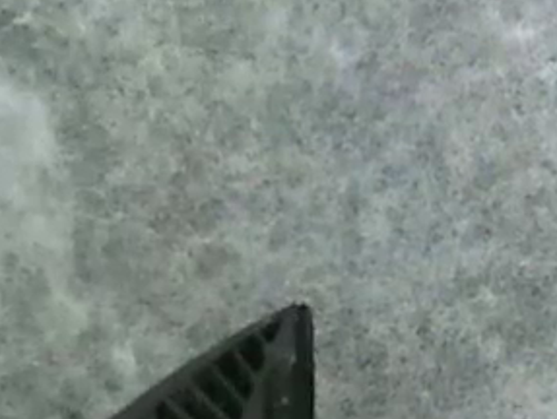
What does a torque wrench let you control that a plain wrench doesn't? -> How much tightening torque is applied
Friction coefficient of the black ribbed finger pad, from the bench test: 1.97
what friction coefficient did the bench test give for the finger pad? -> The bench test gave a friction coefficient of 1.97.
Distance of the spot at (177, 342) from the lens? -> 5.3 in or so.
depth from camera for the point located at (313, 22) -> Approximately 5.7 in.
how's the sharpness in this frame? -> Soft and a bit blurry
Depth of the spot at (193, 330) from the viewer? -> Close to 5.4 in.
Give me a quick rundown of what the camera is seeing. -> A mottled grey surface fills nearly the whole frame, with a paler patch at the left edge. A black ribbed, pointed piece, likely a gripper finger, pokes in from the bottom. No separate objects to grasp are visible.
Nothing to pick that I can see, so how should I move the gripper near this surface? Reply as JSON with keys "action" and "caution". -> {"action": "move slowly and keep the tip clear of the surface", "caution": "avoid dragging the finger tip along it"}
